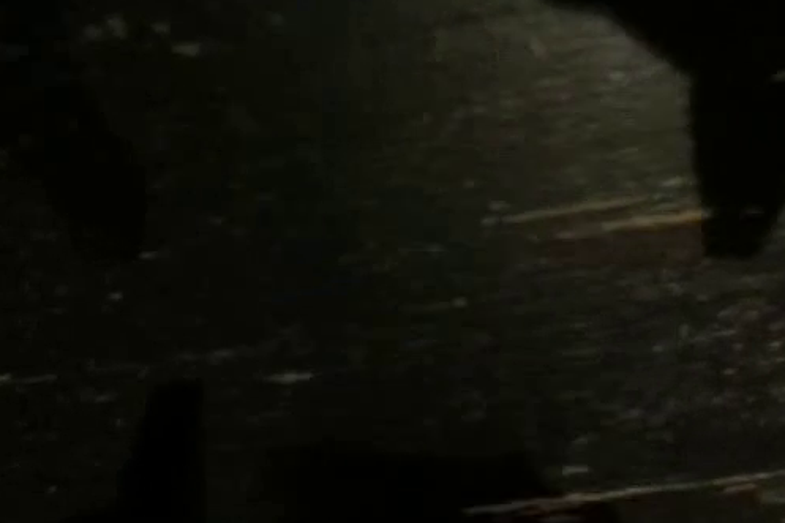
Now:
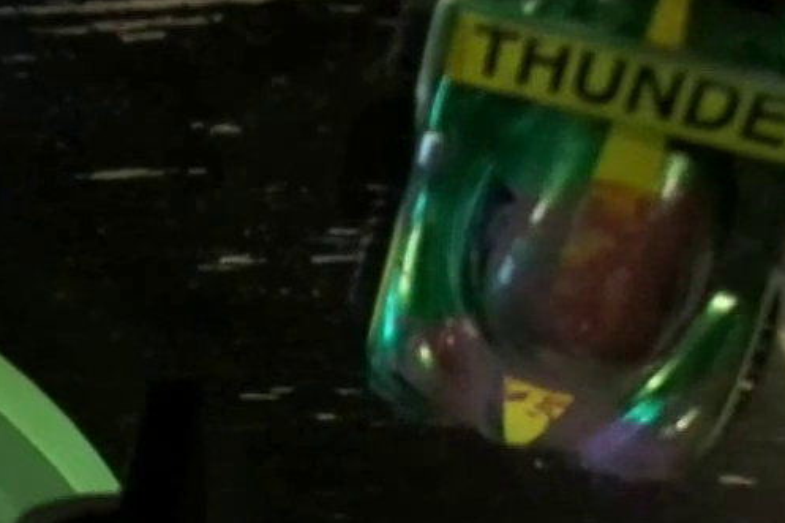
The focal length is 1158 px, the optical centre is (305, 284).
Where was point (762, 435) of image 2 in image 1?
out of view
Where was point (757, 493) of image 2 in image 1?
out of view
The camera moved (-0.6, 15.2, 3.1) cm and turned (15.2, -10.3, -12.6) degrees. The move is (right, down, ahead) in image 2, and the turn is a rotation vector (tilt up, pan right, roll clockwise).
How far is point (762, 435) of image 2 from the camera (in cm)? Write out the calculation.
In image 1: out of view, so can't triangulate
Estimated depth ≈ 19.2 cm
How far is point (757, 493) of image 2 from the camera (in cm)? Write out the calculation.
In image 1: out of view, so can't triangulate
Estimated depth ≈ 19.8 cm
